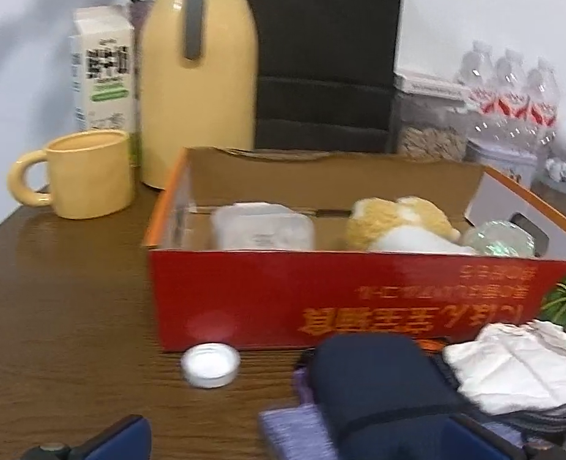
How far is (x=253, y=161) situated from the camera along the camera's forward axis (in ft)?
1.48

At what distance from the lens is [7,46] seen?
2.222 ft

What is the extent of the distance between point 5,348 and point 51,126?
599 millimetres

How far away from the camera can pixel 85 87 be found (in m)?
0.54

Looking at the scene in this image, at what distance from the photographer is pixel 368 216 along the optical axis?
0.35 metres

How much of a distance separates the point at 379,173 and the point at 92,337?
12.72 inches

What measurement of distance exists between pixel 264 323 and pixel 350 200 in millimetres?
247

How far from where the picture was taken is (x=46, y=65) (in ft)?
2.29

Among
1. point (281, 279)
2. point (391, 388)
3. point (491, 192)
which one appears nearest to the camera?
point (391, 388)

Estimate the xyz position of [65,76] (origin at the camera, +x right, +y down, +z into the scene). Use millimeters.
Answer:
(-376, -282, 708)

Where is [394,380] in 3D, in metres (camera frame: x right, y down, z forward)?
(0.055, 0.072, 0.210)

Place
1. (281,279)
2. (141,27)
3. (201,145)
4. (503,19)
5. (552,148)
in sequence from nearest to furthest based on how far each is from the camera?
(281,279) → (201,145) → (141,27) → (503,19) → (552,148)

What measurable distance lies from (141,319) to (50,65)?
62.4 centimetres

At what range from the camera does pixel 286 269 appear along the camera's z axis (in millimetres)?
247

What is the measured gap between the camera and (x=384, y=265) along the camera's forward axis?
0.25 metres

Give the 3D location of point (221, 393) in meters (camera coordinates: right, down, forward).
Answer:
(-0.035, 0.089, 0.240)

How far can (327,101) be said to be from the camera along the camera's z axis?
623mm

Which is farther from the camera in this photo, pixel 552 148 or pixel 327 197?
pixel 552 148

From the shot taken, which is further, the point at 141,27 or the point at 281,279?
the point at 141,27

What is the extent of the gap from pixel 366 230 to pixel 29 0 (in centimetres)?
72.7

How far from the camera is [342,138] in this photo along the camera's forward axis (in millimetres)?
640

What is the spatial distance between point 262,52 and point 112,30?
0.677 feet
